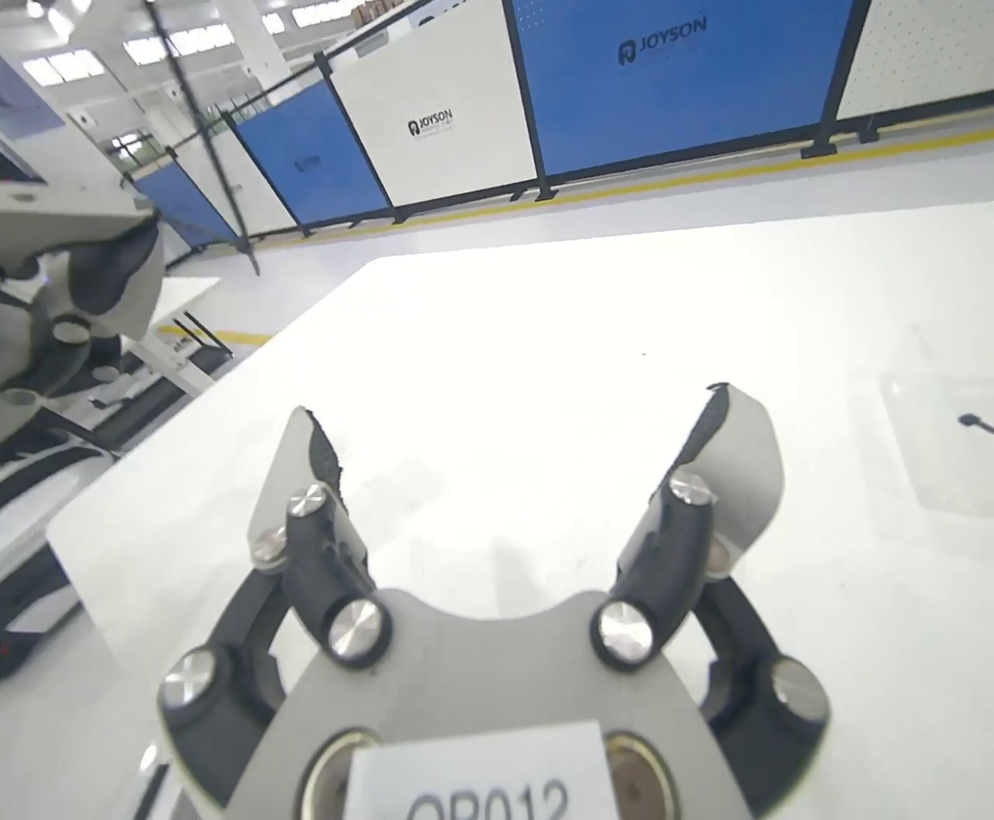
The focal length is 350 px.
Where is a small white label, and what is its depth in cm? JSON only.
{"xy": [550, 773], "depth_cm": 4.4}
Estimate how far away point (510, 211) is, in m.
2.091
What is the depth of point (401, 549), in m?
0.248
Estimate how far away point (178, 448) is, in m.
0.400
